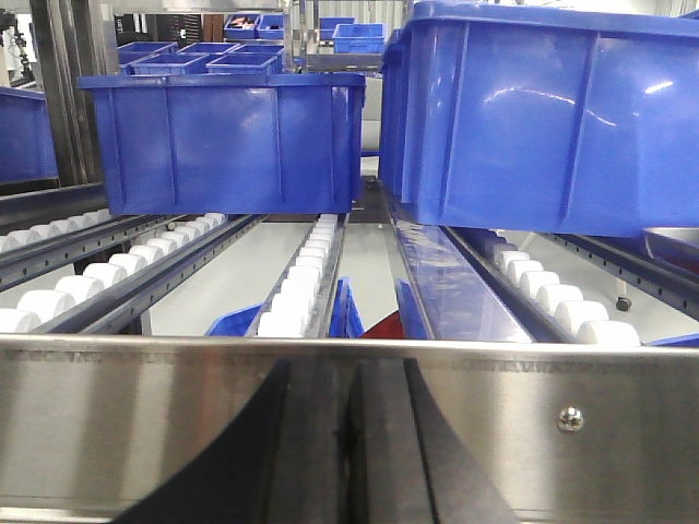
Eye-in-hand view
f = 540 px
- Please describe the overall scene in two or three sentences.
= The view looks along a metal rack fitted with rows of white rollers, on which large blue bins are resting. A metal beam runs across the front of the rack, and dark gripper parts extend into the view from the bottom. More blue containers are visible in the background.
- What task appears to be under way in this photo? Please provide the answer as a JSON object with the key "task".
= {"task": "handling or storing plastic bins on a roller rack"}
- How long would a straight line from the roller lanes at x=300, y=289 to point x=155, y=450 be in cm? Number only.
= 16.9
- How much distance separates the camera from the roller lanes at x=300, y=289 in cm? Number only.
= 35.1
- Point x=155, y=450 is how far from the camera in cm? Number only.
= 19.2
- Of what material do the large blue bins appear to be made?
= Glossy blue plastic
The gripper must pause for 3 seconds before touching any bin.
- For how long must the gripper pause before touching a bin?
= The gripper must pause for 3 seconds.
